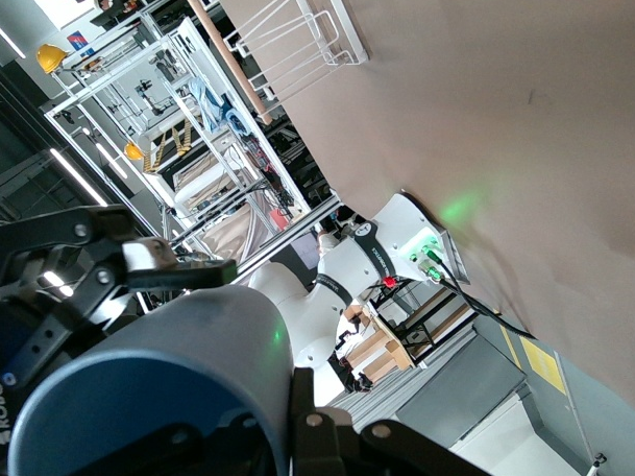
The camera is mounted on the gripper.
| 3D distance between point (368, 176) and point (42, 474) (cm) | 101.5 |
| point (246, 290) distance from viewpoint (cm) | 17.4 |
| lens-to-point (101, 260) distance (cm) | 20.0 |
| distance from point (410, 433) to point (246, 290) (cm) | 9.1 |
